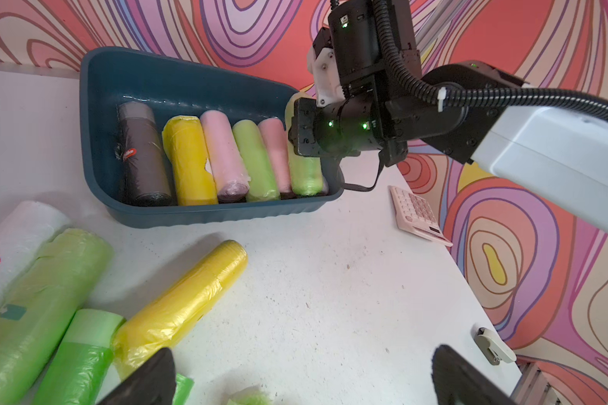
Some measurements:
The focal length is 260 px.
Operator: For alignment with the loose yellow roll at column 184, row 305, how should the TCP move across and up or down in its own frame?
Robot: left 0.119 meters / down 0.110 meters
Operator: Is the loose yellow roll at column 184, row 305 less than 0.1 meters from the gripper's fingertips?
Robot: no
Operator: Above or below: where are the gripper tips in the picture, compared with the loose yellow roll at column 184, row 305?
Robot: below
